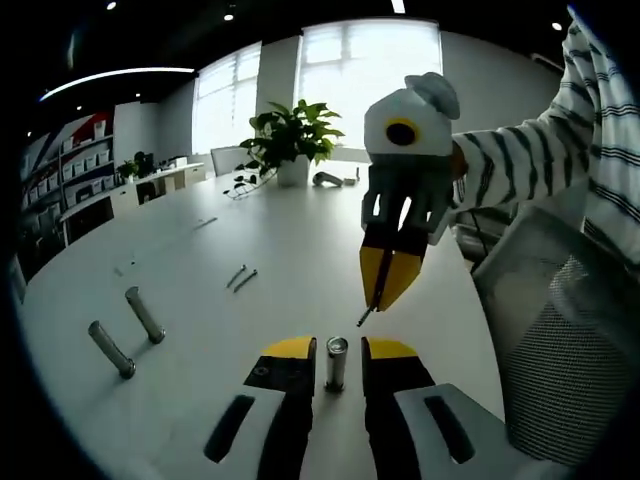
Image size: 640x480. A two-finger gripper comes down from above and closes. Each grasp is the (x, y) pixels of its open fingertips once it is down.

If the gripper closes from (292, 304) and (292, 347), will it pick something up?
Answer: No

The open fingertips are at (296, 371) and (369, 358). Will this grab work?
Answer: Yes

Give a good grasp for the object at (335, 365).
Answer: [[322, 385], [345, 355]]

